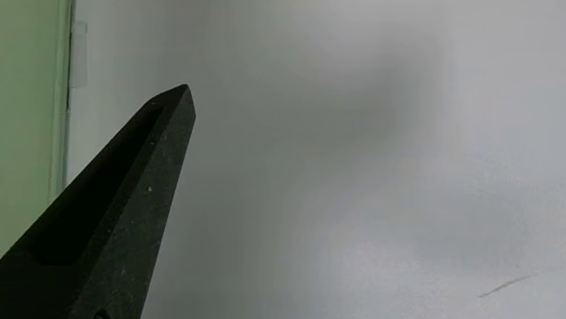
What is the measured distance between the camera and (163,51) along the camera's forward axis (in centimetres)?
25.2

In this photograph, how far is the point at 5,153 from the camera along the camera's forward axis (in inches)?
10.09

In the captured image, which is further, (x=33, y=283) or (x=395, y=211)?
(x=395, y=211)

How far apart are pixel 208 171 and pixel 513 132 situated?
142mm

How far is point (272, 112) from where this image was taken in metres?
0.25

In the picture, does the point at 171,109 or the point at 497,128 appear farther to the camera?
the point at 497,128

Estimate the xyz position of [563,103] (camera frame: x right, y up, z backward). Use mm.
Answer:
(132, 26, -234)

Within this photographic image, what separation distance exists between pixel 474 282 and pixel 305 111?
0.11 metres

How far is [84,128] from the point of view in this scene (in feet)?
0.84

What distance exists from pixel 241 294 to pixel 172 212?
0.05m

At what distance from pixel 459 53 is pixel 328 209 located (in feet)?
0.31

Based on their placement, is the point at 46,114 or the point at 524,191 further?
the point at 46,114

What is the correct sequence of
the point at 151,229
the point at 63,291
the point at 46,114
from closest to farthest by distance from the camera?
the point at 63,291, the point at 151,229, the point at 46,114

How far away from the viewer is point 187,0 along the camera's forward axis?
0.25m

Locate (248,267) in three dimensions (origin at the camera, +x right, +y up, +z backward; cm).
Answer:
(-1.4, -4.9, -24.6)

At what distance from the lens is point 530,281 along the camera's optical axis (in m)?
0.23

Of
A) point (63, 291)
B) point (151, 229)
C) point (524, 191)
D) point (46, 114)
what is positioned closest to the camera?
point (63, 291)

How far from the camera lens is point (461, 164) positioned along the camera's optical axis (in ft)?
0.78

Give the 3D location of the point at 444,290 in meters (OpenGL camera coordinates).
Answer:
(0.074, -0.060, -0.237)

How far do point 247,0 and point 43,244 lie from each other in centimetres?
19.0

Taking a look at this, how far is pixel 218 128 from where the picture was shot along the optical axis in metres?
0.25

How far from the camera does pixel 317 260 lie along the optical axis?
0.24 m

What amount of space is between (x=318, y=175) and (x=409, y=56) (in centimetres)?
7.0
